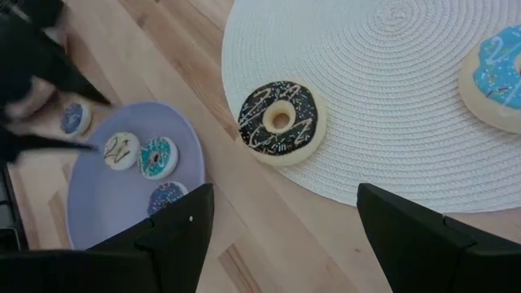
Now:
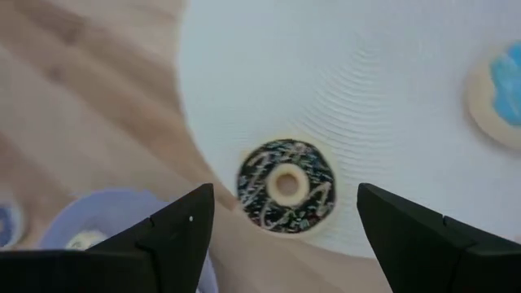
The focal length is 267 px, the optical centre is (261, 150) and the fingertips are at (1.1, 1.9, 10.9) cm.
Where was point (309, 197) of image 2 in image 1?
[292, 127]
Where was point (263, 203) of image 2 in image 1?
[255, 127]
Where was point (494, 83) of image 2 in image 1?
[479, 58]
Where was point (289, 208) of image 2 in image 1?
[273, 134]
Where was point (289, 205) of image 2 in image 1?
[274, 132]
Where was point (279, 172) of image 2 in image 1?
[275, 106]
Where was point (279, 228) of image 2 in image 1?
[261, 148]
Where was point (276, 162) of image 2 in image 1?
[275, 97]
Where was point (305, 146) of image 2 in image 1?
[300, 87]
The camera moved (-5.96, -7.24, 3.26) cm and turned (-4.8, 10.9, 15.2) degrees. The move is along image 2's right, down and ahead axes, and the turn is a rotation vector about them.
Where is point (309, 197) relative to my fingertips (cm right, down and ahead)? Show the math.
Same point in image 1: (292, 127)
Lens distortion: small
With the camera's turn undone = (292, 127) rotated by (4.8, -10.9, -15.2) degrees = (231, 104)
Disparity in y = 104 − 197 = -93 px
Pixels from centre = 104 − 150 = -46 px
Depth = (focal length × move down − pixels from centre × move ahead) ÷ disparity = (267 × (-7.24) − (-46) × 3.26) ÷ (-93) = (-1933.08 − (-149.96)) ÷ (-93) = -1783.12 ÷ (-93) = 19.2 cm
Right of the camera = (x − centre x) × depth ÷ focal length = (309 − 261) × 19.2 ÷ 267 = 3.5 cm
Down from the camera = (y − centre y) × depth ÷ focal length = (197 − 150) × 19.2 ÷ 267 = 3.4 cm
Offset = (right, down, depth) − fingertips = (3.5, 3.4, 19.2) − (1.1, 1.9, 10.9) = (2.4, 1.5, 8.3) cm
Between the fingers? no
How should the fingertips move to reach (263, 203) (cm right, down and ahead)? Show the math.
Same point in image 1: (255, 127)
Lens distortion: small
With the camera's turn undone = (255, 127) rotated by (4.8, -10.9, -15.2) degrees = (194, 113)
Disparity in y = 113 − 203 = -90 px
Pixels from centre = 113 − 150 = -37 px
Depth = (focal length × move down − pixels from centre × move ahead) ÷ disparity = (267 × (-7.24) − (-37) × 3.26) ÷ (-90) = (-1933.08 − (-120.62)) ÷ (-90) = -1812.46 ÷ (-90) = 20.1 cm
Right of the camera = (x − centre x) × depth ÷ focal length = (263 − 261) × 20.1 ÷ 267 = 0.2 cm
Down from the camera = (y − centre y) × depth ÷ focal length = (203 − 150) × 20.1 ÷ 267 = 4.0 cm
Offset = (right, down, depth) − fingertips = (0.2, 4.0, 20.1) − (1.1, 1.9, 10.9) = (-0.9, 2.1, 9.2) cm
Between the fingers? no
